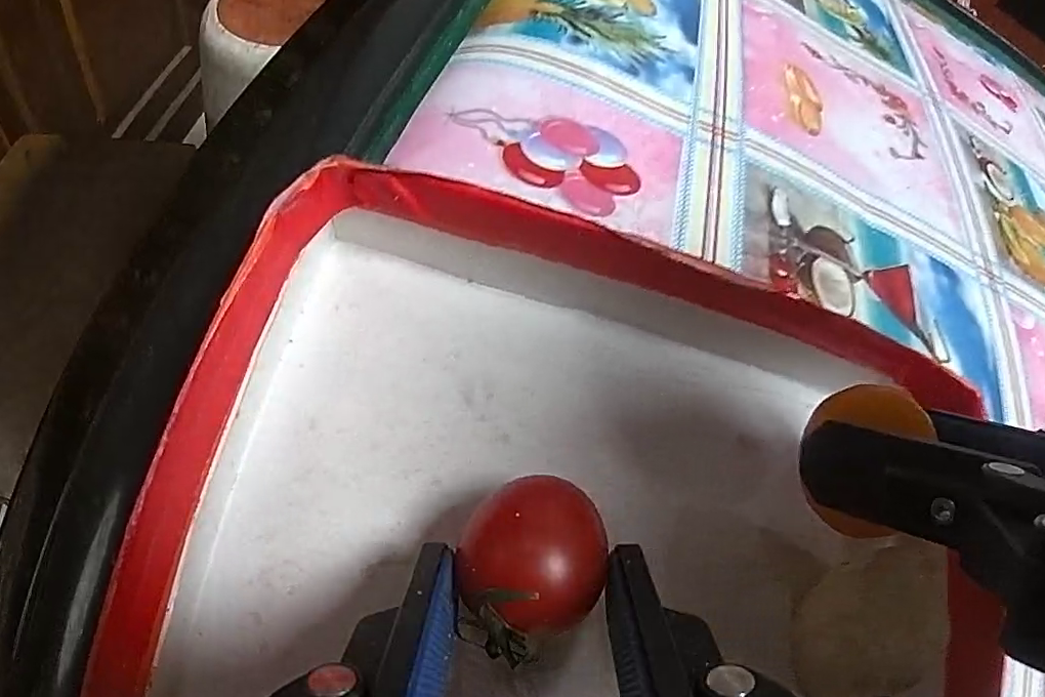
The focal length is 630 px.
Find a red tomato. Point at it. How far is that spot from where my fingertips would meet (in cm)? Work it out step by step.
Where the fingertips would meet: pixel (530, 563), depth ≈ 13.1 cm
Red tomato: pixel (534, 567), depth ≈ 10.6 cm
Forward = object depth - fingertip depth = 10.6 - 13.1 = -2.5 cm
Right of the fingertips ≈ 0.1 cm
Down from the fingertips ≈ -0.6 cm
Straight-line distance = sqrt(forward^2 + right^2 + down^2) = sqrt((-2.5)^2 + 0.1^2 + (-0.6)^2) = 2.6 cm
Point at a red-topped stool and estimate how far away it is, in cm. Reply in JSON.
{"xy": [278, 13], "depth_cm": 52.1}
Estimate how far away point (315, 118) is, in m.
0.18
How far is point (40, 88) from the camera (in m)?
0.60
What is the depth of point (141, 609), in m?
0.10
